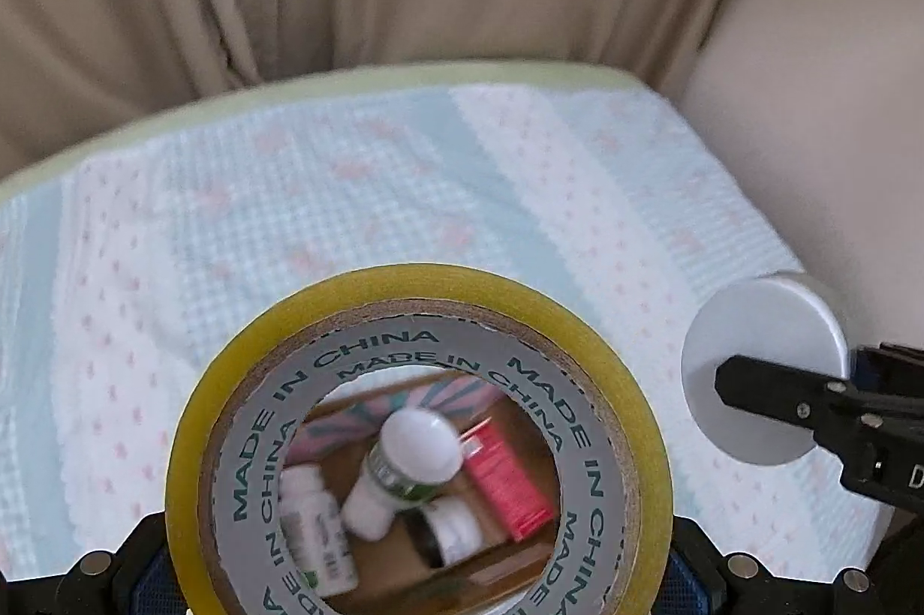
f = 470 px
Question: For the red carton at (523,509), is its width over 2.6 cm?
Answer: yep

Question: If I'm looking through this camera, how far away is the white jar at (310,519)? Give it in centimeters.
Answer: 31.8 cm

